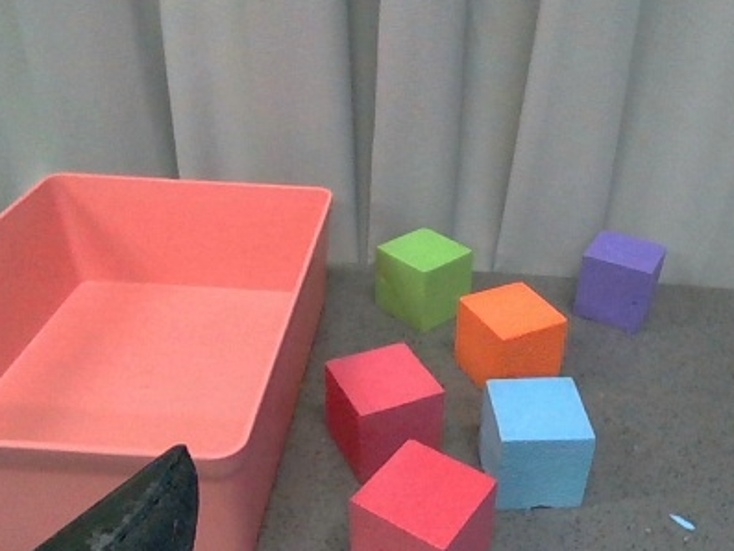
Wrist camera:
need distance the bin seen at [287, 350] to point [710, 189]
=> about 0.426 metres
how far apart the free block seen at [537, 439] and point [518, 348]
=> about 0.110 metres
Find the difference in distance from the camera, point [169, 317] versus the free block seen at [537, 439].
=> about 0.223 metres
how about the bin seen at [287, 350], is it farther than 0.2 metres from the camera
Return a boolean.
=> true
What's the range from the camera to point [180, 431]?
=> about 0.520 metres
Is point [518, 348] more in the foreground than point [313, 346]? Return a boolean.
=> true
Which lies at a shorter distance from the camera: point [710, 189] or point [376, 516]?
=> point [376, 516]
